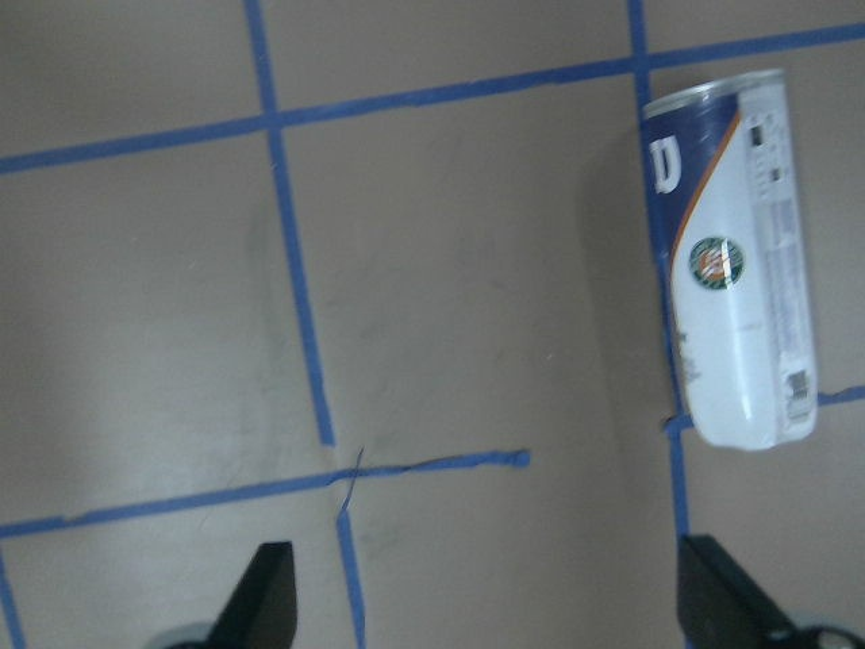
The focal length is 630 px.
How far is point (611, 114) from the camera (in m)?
0.408
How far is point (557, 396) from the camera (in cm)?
43.4
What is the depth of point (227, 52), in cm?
39.4
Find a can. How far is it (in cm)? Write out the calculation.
Pixel: (725, 215)
Edge pixels: (711, 83), (751, 448)
Span in pixels = √((751 − 711)² + (448 − 83)²) = 367 px
Real span ≈ 21.4 cm
Distance = focal length × real span ÷ span in pixels = 630 × 21.4 ÷ 367 = 36.7 cm
